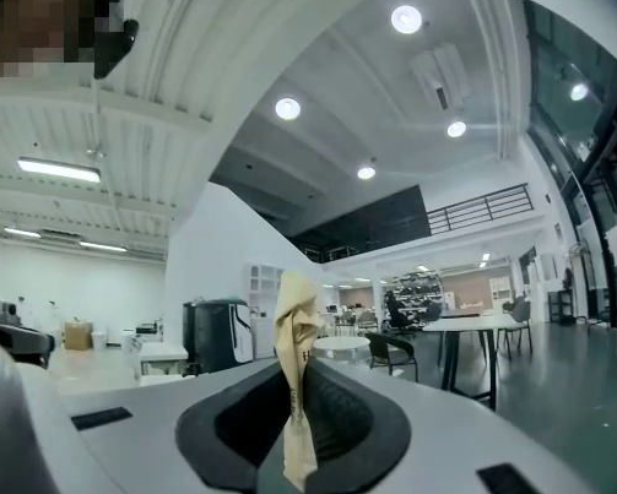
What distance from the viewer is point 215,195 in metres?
3.776

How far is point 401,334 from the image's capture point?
492.2 centimetres

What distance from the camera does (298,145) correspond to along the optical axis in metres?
6.322

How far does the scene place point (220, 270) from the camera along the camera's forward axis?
3.357 meters

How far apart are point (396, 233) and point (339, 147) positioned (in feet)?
12.559

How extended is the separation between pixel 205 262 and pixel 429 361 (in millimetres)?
4277

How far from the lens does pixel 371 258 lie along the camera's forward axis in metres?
6.646

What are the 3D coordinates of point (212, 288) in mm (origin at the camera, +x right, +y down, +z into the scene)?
(-1773, 749, 3119)

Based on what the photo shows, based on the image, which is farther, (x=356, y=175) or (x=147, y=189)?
(x=356, y=175)

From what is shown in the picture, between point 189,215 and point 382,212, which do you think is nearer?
point 189,215

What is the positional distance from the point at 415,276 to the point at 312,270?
3.432 meters

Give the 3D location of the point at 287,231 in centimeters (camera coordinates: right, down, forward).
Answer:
(-117.9, -91.8, 1051.2)

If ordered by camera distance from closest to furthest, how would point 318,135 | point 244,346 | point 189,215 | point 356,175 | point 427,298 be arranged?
1. point 244,346
2. point 189,215
3. point 427,298
4. point 318,135
5. point 356,175

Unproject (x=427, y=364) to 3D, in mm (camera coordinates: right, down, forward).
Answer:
(1855, 1749, 2235)

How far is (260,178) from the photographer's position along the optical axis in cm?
755.4

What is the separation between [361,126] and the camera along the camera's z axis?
5.448 metres

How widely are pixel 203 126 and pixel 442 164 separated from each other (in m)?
6.948

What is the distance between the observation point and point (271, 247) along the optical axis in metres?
4.627

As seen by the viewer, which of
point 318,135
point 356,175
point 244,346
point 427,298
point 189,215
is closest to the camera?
point 244,346

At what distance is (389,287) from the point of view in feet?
20.584

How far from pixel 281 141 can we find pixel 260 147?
78.2 centimetres

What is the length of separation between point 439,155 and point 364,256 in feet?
14.753

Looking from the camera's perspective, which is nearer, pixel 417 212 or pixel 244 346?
pixel 244 346
